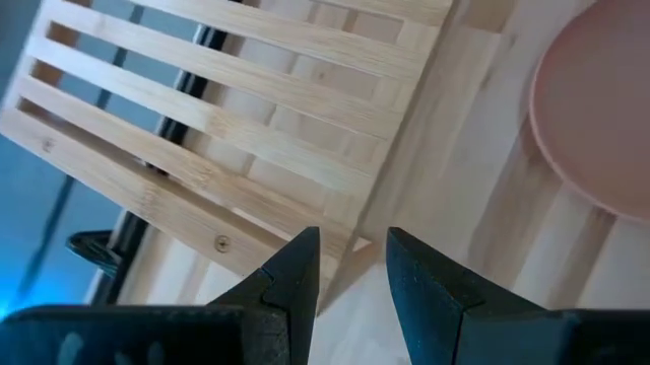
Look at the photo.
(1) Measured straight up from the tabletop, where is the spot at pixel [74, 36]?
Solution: ~16.6 cm
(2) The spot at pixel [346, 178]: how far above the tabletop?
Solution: ~16.9 cm
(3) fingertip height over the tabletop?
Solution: ~19.9 cm
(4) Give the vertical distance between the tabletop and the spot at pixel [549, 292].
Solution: ~0.0 cm
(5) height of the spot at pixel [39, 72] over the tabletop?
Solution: ~16.8 cm
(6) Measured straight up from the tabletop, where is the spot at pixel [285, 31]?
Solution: ~17.0 cm
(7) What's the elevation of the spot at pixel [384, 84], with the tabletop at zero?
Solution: ~16.9 cm
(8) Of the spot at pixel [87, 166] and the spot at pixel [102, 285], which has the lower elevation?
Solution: the spot at pixel [102, 285]
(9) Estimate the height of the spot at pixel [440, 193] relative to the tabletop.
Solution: ~0.0 cm
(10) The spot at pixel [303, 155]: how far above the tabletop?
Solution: ~16.9 cm
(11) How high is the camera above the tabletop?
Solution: ~30.7 cm
